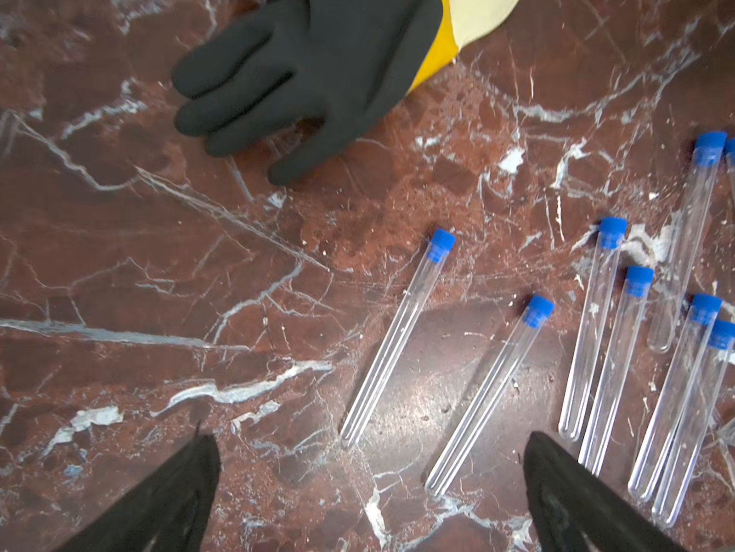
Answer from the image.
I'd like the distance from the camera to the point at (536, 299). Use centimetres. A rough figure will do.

23 cm or so.

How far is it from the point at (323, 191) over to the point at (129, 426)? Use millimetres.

Around 199 mm, point to point.

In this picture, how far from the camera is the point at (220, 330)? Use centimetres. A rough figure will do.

About 21 cm.

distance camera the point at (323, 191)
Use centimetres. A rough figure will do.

Its depth is about 21 cm.

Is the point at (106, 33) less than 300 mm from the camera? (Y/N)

Y

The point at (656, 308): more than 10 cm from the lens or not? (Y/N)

Y

